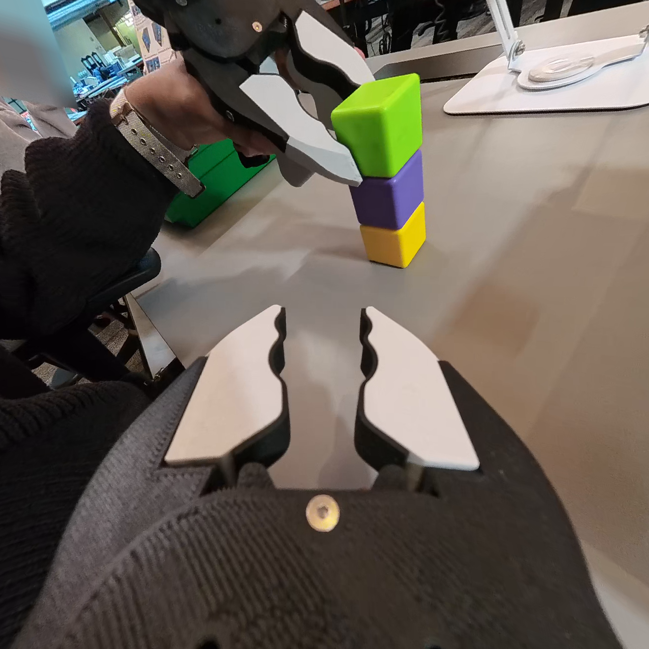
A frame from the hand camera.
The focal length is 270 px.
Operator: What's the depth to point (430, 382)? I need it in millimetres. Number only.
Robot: 85
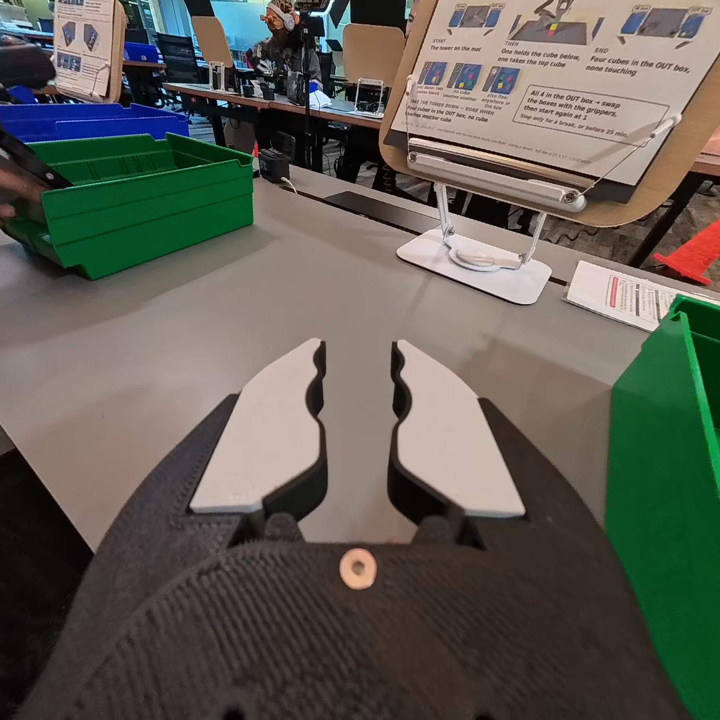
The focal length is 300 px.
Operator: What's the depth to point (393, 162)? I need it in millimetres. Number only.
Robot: 418
